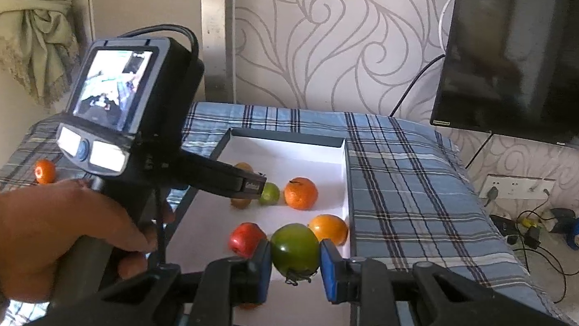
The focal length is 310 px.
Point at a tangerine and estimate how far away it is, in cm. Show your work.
Pixel: (300, 193)
Edges: (285, 186), (316, 201)
Span in the image = sqrt((316 - 285)**2 + (201 - 186)**2) = 34 px
True span ~ 4.0 cm
Depth = focal length * true span / span in the image = 310 * 4.0 / 34 = 36.5 cm
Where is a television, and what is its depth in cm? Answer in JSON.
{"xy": [537, 41], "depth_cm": 48.2}
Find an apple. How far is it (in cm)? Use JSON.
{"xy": [246, 238], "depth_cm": 27.4}
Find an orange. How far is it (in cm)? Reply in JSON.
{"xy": [329, 229], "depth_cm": 29.5}
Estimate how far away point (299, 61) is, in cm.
64.7
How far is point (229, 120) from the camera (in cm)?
53.0
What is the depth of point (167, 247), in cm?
25.9
